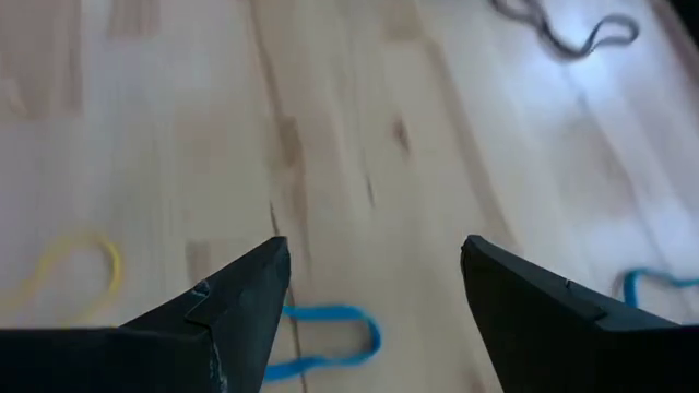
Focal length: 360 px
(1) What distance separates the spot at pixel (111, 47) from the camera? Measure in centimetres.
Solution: 20.2cm
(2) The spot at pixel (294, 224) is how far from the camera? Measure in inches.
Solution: 7.4in
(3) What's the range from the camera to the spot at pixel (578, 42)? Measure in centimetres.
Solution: 27.0cm
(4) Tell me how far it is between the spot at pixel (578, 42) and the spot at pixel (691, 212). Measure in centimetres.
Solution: 14.4cm
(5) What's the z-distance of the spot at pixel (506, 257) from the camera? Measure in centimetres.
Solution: 8.9cm
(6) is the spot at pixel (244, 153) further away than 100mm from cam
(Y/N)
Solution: Y
